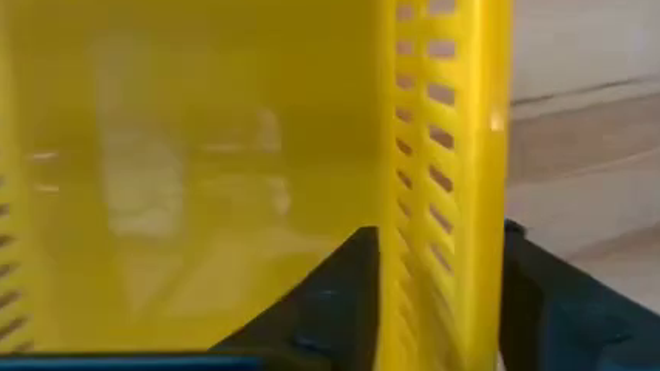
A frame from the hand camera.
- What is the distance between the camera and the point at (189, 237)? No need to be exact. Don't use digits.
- Thirteen centimetres.
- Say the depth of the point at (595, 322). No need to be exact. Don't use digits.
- Six centimetres.
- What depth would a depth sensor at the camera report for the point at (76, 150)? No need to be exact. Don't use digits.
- Thirteen centimetres.
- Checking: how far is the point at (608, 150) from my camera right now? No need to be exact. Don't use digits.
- Twelve centimetres.
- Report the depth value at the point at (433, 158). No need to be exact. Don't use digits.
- Nine centimetres.
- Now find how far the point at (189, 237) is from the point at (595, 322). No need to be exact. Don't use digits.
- Ten centimetres.
